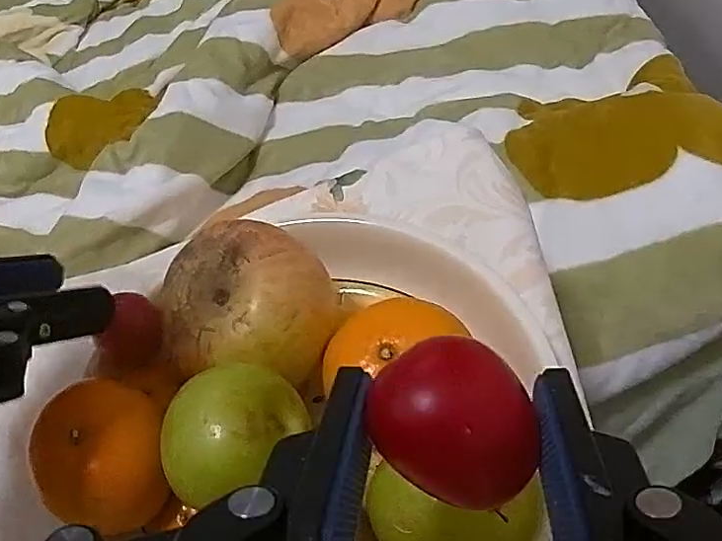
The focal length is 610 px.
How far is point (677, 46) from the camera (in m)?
0.95
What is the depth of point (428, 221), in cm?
29.9
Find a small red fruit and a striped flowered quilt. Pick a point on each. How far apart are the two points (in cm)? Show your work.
Small red fruit: at (449, 415), depth: about 10.2 cm
Striped flowered quilt: at (82, 112), depth: about 61.7 cm
Gap across the image: about 47.0 cm
Depth gap = 61.7 - 10.2 = 51.5 cm
Straight-line distance = sqrt(gap across the image^2 + depth gap^2) = sqrt(47.0^2 + 51.5^2) = 69.7 cm
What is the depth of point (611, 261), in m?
0.43
